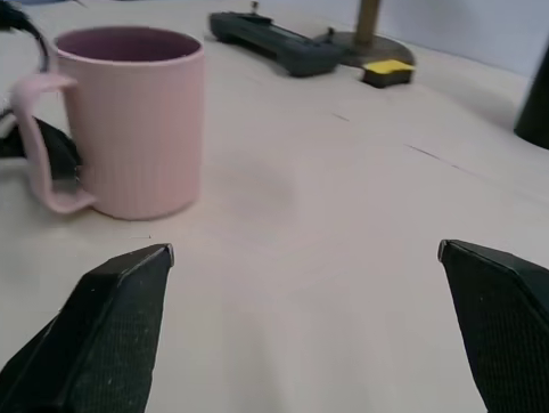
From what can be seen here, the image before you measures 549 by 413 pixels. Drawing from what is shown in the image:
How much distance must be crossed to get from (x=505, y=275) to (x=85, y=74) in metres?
0.211

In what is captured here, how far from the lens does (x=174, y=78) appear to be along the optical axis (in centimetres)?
23.3

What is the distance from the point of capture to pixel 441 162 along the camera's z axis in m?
0.381

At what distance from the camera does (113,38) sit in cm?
27.2

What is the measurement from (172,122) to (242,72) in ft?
1.024

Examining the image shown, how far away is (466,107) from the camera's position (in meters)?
0.505

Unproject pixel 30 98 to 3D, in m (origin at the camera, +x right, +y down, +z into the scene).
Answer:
(-0.119, -0.052, 0.222)

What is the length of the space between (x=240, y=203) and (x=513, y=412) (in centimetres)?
23.9

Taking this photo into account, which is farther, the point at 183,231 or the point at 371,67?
the point at 371,67

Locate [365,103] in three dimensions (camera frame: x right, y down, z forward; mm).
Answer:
(99, -113, 490)

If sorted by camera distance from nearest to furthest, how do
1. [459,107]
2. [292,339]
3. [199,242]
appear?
[292,339]
[199,242]
[459,107]

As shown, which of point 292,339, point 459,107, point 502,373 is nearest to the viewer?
point 502,373

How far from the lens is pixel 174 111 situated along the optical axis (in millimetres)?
243

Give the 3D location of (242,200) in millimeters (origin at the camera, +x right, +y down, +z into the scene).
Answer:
(-21, -4, 301)

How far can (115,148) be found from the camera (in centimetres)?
24.3

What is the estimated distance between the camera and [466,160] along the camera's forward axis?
390mm

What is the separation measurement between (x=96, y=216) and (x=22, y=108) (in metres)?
0.074

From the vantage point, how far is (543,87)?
1.387 ft

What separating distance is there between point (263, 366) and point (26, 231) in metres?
0.160

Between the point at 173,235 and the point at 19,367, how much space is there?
206 mm

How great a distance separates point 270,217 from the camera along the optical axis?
28.7 cm

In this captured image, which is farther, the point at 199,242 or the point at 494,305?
the point at 199,242

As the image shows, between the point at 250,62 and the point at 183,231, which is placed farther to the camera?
the point at 250,62
